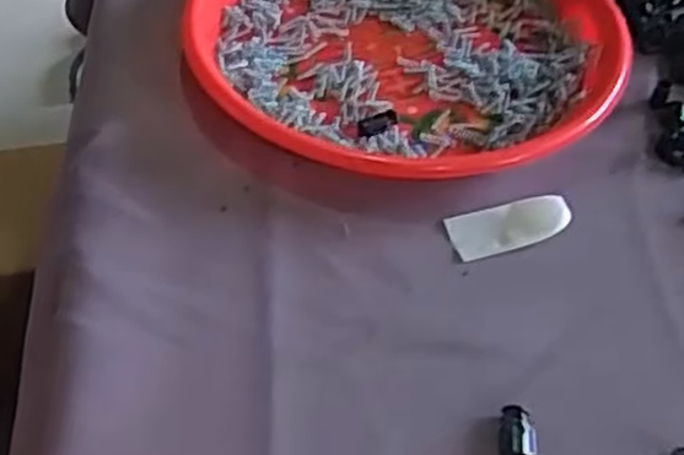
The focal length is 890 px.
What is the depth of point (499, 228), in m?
0.412
